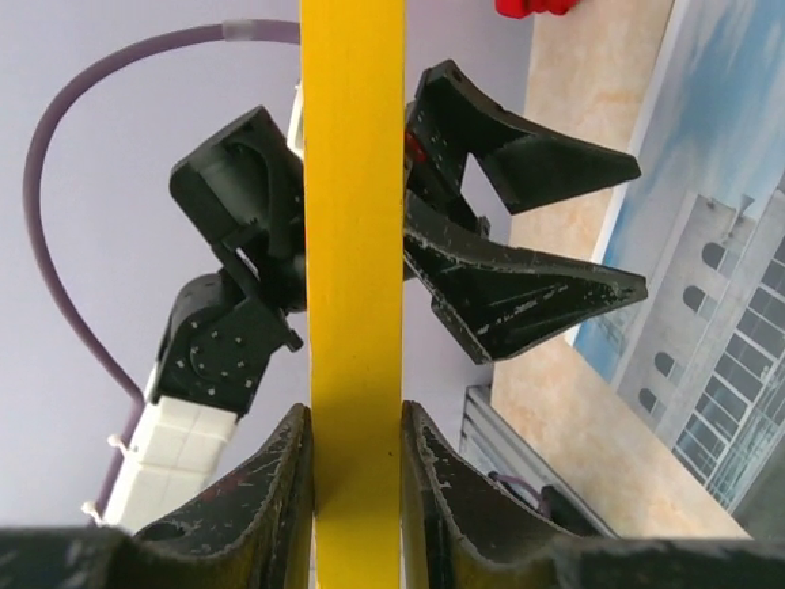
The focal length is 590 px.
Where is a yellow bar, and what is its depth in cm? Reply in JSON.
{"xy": [351, 26], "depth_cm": 10.7}
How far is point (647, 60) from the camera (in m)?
0.46
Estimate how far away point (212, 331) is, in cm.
32.9
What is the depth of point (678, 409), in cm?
44.8
